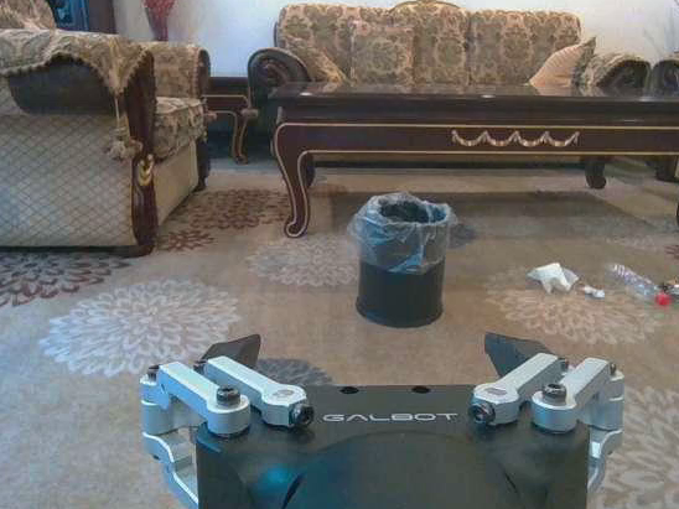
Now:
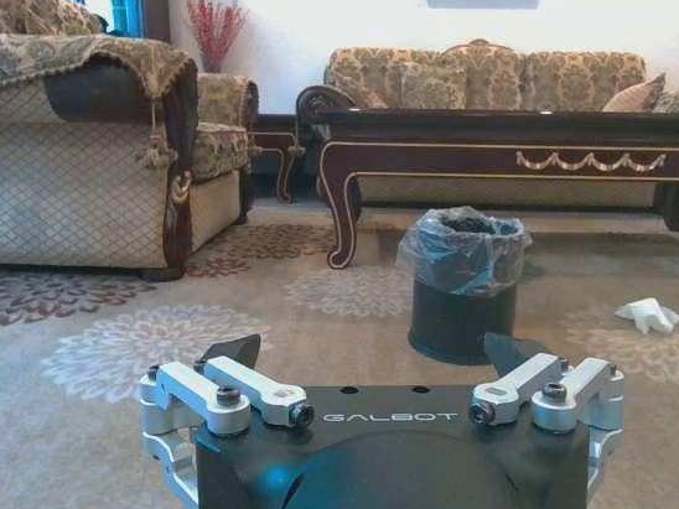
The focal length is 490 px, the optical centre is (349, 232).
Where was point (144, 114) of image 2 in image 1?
[107, 108]
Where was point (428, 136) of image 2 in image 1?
[373, 117]
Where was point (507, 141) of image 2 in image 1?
[444, 121]
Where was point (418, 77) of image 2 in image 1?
[366, 36]
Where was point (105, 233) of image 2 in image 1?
[76, 216]
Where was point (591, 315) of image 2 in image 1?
[509, 276]
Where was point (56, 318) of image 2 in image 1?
[41, 300]
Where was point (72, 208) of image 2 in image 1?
[42, 194]
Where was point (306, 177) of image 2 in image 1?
[259, 135]
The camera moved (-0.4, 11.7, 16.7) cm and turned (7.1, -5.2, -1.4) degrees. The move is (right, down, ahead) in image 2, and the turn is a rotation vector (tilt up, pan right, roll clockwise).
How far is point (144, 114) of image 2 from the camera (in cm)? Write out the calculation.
In image 1: (107, 108)
Lens distortion: small
With the camera's turn undone = (107, 108) rotated by (-7.1, 5.2, 1.4) degrees = (167, 170)
Shift in y = 170 - 114 = 56 px
Pixels from centre = 170 - 232 = -62 px
Depth = (focal length * move down - pixels from centre * move ahead) / shift = (490 * 11.7 - (-62) * 16.7) / 56 = (5733 - (-1035.4)) / 56 = 6768.4 / 56 = 120.9 cm
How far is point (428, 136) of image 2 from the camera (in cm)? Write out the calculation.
In image 1: (373, 117)
Lens distortion: small
With the camera's turn undone = (373, 117) rotated by (-7.1, 5.2, 1.4) degrees = (419, 180)
Shift in y = 180 - 136 = 44 px
Pixels from centre = 180 - 232 = -52 px
Depth = (focal length * move down - pixels from centre * move ahead) / shift = (490 * 11.7 - (-52) * 16.7) / 44 = (5733 - (-868.4)) / 44 = 6601.4 / 44 = 150.0 cm
